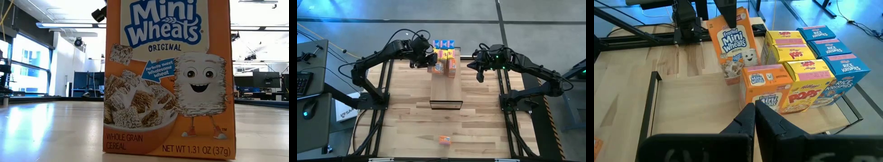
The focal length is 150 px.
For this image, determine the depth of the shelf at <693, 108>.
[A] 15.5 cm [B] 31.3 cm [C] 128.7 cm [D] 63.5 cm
[B]

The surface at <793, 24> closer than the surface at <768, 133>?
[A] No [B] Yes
[A]

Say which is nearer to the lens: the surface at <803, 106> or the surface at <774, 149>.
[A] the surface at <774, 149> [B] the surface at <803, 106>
[A]

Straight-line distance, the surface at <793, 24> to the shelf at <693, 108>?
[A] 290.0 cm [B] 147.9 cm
[A]

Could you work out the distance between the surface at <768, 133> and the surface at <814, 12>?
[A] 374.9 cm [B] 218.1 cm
[A]

